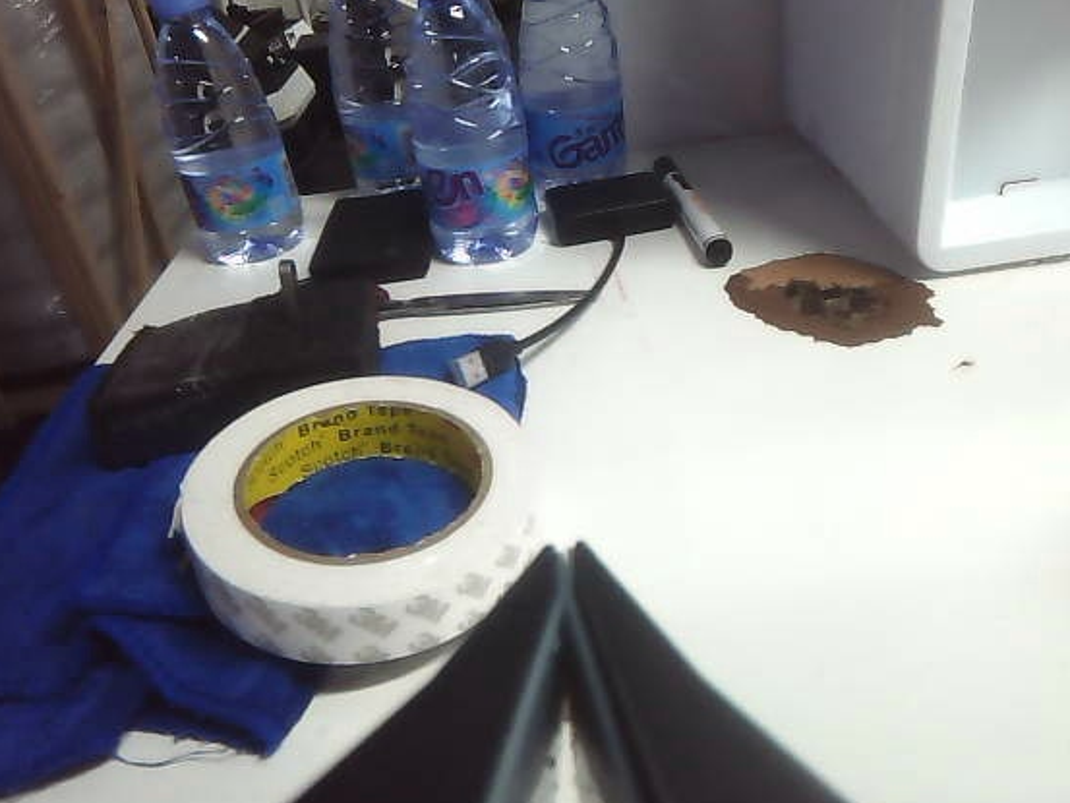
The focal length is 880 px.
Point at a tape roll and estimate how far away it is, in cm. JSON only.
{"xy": [302, 604], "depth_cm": 26.0}
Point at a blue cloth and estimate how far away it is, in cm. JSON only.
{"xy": [74, 637], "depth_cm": 29.0}
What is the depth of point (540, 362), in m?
0.426
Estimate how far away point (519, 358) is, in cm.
43.2
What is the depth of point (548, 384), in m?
0.411
